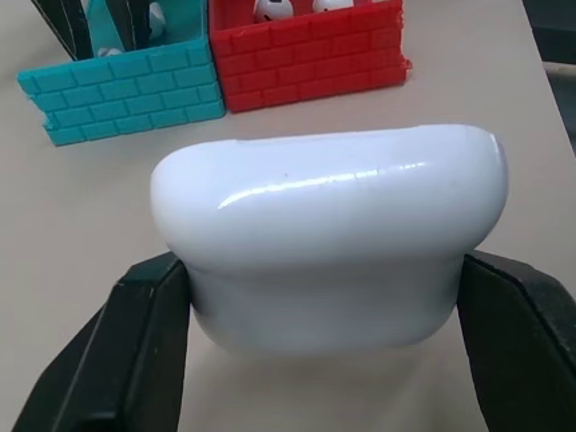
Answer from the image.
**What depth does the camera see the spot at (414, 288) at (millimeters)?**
90

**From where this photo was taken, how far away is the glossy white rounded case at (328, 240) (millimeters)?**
77

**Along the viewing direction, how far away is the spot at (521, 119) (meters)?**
0.185

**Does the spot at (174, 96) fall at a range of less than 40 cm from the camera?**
Yes.

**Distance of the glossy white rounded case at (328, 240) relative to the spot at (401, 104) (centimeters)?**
13.3

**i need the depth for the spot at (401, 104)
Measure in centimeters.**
19.7

